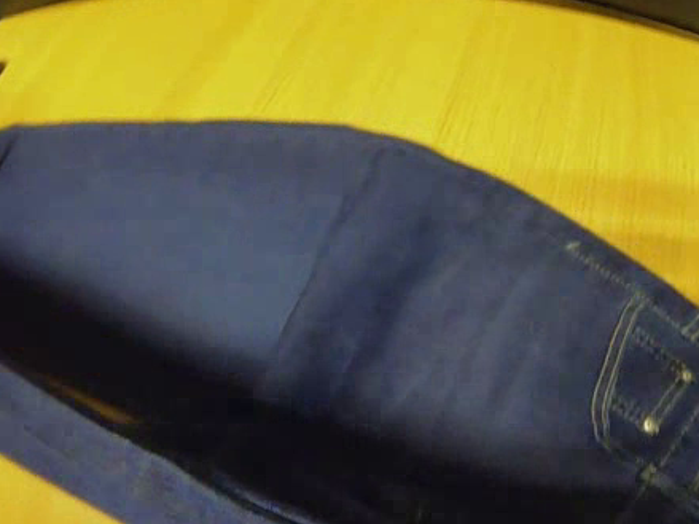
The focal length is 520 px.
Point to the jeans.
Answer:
(368,287)

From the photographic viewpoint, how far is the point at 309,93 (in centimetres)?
32.9

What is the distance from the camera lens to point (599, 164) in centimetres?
28.8

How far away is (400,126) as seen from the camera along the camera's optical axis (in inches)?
12.28

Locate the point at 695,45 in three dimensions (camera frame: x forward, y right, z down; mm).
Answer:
(327, 272, -227)

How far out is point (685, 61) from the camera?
1.055ft

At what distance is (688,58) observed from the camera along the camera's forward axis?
32.2cm

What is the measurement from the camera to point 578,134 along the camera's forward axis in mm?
299

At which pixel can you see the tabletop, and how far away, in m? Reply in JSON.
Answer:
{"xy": [448, 64], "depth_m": 0.332}

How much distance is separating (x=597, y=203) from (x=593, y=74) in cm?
12.8

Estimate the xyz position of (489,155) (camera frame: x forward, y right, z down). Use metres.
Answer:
(0.298, 0.081, -0.075)

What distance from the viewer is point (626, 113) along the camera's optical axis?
0.305 meters

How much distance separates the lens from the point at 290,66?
34.4 cm
